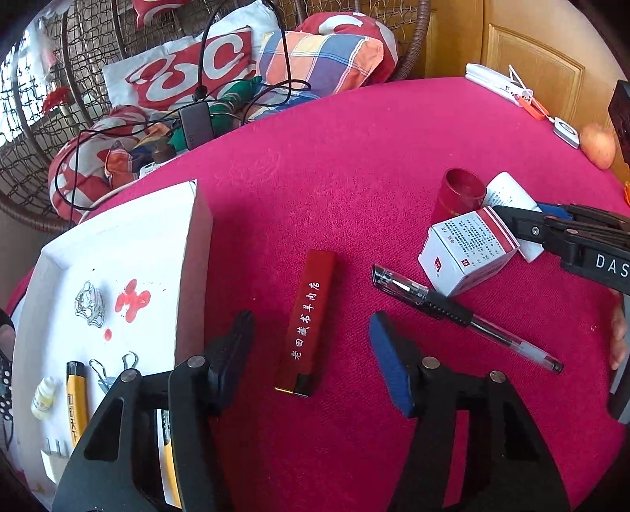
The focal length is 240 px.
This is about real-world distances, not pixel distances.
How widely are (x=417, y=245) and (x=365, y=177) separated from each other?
0.241 ft

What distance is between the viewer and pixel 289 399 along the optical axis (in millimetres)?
107

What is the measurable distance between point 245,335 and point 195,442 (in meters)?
0.057

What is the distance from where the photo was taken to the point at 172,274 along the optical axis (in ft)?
0.511

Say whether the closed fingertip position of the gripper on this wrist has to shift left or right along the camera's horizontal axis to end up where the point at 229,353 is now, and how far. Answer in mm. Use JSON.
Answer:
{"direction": "left", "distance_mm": 30}

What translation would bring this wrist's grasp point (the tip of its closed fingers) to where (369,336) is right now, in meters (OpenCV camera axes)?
(0.029, 0.004, -0.018)

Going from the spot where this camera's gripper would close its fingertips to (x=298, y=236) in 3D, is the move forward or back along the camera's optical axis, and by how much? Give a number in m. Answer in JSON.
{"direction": "forward", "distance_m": 0.031}

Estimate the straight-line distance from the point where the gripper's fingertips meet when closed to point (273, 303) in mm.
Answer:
25

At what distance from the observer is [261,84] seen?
44.1cm

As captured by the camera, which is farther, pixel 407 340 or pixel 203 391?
pixel 407 340

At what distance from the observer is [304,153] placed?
214 mm

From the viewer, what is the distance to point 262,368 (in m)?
0.117

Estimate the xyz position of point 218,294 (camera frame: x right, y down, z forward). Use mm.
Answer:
(-59, 23, 145)

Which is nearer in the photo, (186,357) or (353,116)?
(186,357)

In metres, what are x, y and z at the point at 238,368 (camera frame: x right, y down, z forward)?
(-0.028, 0.043, 0.084)

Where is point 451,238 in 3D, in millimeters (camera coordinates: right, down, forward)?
(70, -10, 107)

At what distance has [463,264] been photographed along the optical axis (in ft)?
0.325

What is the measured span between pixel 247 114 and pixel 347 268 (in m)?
0.401

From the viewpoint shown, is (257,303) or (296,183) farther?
(296,183)

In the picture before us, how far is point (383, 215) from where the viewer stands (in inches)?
6.36

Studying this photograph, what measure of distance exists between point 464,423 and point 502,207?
12.7 centimetres

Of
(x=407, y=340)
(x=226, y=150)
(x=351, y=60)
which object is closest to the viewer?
(x=407, y=340)

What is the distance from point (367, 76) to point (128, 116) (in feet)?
1.692

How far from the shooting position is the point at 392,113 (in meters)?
0.244

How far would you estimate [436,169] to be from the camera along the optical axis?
18.2 cm

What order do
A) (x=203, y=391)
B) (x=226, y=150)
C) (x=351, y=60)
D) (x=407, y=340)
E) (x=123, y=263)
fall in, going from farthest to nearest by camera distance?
1. (x=351, y=60)
2. (x=226, y=150)
3. (x=123, y=263)
4. (x=407, y=340)
5. (x=203, y=391)

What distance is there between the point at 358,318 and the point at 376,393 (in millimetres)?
41
